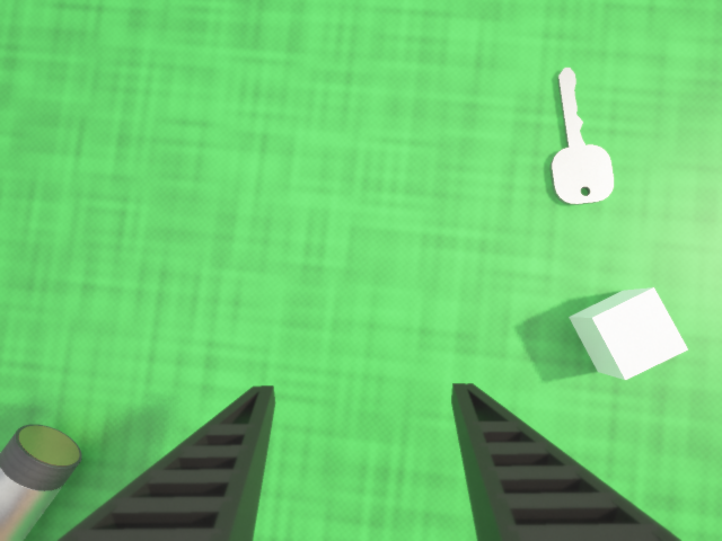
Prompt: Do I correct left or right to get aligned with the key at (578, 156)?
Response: Right.

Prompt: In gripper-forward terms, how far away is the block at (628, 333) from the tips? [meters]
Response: 0.065 m.

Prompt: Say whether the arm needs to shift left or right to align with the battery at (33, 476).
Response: Left.

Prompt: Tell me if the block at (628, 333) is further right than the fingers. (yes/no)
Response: Yes.

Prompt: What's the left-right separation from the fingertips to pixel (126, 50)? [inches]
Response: Left 4.0 in.

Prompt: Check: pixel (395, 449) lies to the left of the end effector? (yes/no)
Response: No.

